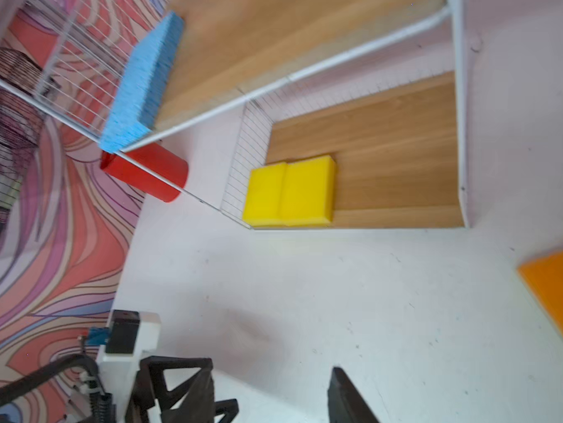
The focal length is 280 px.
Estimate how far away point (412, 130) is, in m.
0.352
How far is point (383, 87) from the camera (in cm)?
40.9
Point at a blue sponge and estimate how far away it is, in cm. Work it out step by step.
Pixel: (142, 85)
Endpoints: (121, 149), (169, 12)
Apparent size = √((169 − 121)² + (149 − 12)²) = 145 px
Actual size ≈ 12.9 cm
Distance from the camera = focal length × actual size ÷ apparent size = 280 × 12.9 ÷ 145 = 24.9 cm
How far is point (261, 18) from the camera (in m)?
0.185
